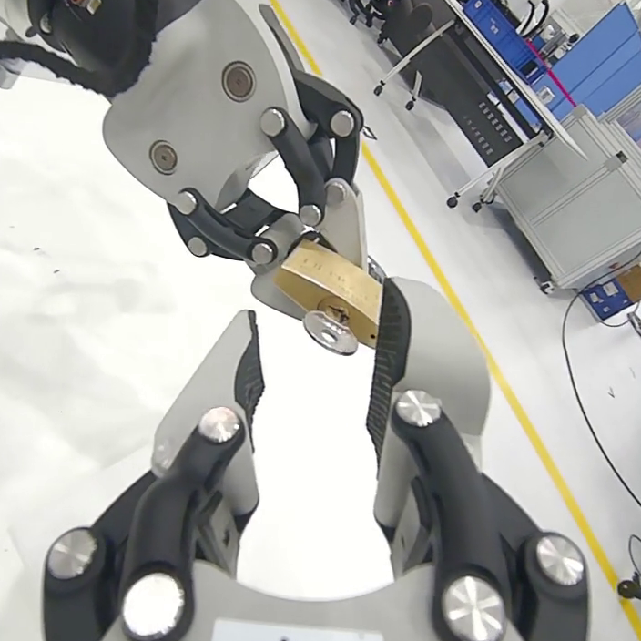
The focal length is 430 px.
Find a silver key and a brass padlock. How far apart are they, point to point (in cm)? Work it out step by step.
Silver key: pixel (335, 331), depth ~ 15.6 cm
Brass padlock: pixel (330, 283), depth ~ 15.1 cm
Difference in the image plane ~ 1.7 cm
Depth difference = 15.6 - 15.1 = 0.5 cm
Total distance = sqrt(difference in the image plane**2 + depth difference**2) = sqrt(1.7**2 + 0.5**2) = 1.8 cm
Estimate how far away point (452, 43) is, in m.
2.950
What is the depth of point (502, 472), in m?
1.672
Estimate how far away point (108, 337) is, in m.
0.327
